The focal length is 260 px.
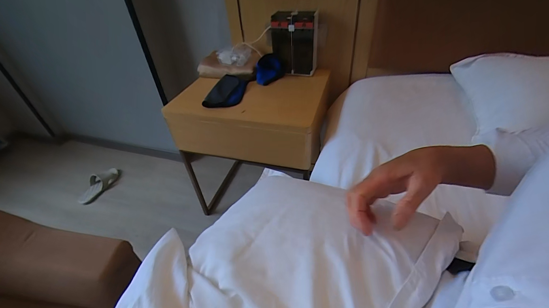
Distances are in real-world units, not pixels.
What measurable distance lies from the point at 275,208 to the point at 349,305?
178 mm

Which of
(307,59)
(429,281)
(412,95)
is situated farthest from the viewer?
(307,59)

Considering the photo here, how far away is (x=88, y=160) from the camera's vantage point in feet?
5.14

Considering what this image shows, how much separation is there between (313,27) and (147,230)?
1179 millimetres

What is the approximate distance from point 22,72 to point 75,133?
447 millimetres

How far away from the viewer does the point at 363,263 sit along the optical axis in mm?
326

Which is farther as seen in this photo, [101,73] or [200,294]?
[101,73]

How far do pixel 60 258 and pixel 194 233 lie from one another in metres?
0.77

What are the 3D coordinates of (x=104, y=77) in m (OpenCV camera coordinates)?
(-1.003, -0.455, 1.520)

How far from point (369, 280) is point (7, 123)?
2270mm

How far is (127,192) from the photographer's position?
1.48m

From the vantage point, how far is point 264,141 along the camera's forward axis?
2.832ft

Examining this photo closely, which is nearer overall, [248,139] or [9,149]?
[248,139]

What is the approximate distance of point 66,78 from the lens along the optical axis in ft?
5.09

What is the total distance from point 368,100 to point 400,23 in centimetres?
37.5

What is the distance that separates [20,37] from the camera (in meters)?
1.38

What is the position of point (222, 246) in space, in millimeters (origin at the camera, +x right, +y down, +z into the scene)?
(-76, 136, 378)

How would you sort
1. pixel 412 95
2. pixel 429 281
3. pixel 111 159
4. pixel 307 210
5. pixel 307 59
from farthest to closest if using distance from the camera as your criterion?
pixel 111 159
pixel 307 59
pixel 412 95
pixel 307 210
pixel 429 281

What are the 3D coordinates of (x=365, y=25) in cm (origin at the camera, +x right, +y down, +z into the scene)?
(37.8, -53.3, 106.7)

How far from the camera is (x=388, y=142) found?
762mm

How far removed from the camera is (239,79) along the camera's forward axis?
101.5cm

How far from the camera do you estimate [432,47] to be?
1.12 m

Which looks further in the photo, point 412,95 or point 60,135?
point 60,135
